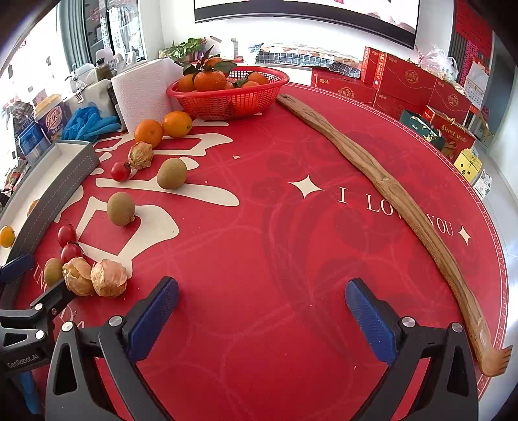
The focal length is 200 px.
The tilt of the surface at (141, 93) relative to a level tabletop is 89 degrees.
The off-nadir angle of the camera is 39 degrees.
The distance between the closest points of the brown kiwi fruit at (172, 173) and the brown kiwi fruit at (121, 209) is 26 mm.
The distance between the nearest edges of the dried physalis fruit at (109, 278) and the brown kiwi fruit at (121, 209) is 41 mm.
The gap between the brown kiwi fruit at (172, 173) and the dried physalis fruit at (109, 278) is 73 mm.
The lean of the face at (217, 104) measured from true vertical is 25 degrees.
